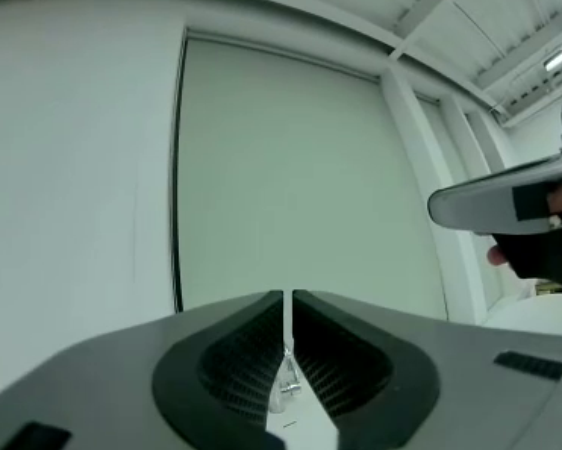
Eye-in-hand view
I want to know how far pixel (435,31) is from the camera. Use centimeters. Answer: It's roughly 135.8 centimeters from the lens.
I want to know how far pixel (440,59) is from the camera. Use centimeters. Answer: It's roughly 170.3 centimeters from the lens.
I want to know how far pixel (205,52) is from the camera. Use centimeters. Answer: It's roughly 100.8 centimeters from the lens.
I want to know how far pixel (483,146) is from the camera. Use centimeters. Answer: It's roughly 223.8 centimeters from the lens.
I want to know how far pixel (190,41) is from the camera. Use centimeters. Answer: It's roughly 98.1 centimeters from the lens.
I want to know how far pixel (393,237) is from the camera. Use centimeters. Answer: It's roughly 124.1 centimeters from the lens.
